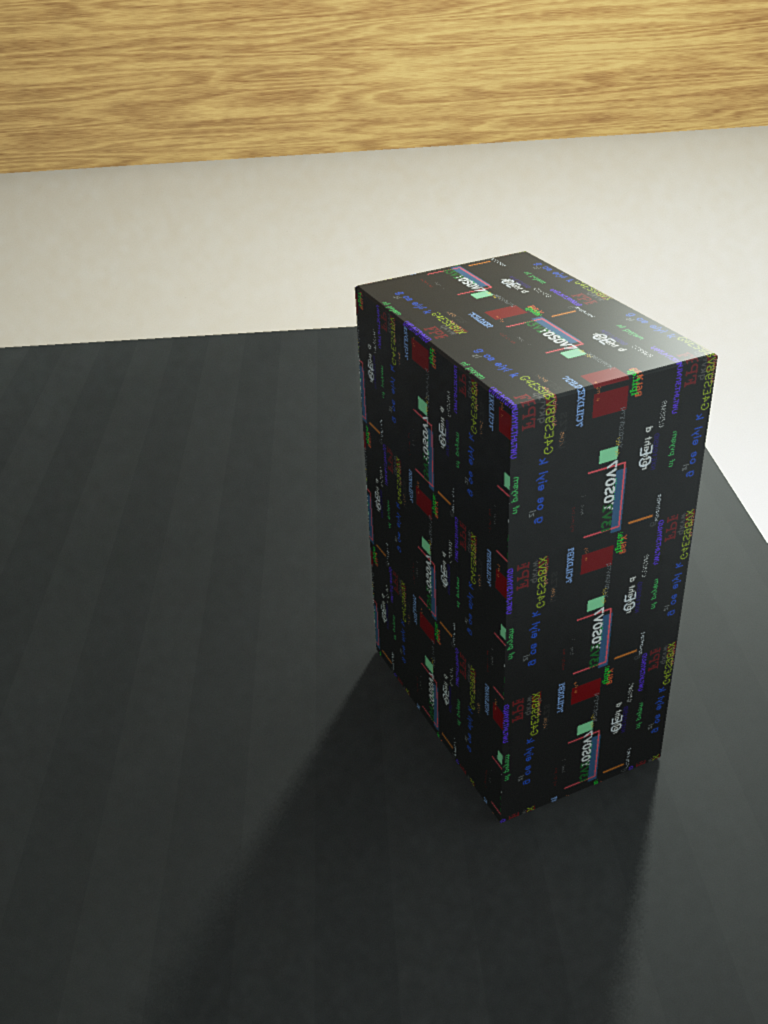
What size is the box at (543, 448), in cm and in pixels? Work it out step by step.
Actual span: about 18.9 cm
Endpoints: (532, 255), (564, 796)
Span in the image = sqrt((564 - 532)^2 + (796 - 255)^2) = 542 px
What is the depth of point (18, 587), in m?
0.484
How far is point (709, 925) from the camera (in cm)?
32.0
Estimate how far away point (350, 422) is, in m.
0.608
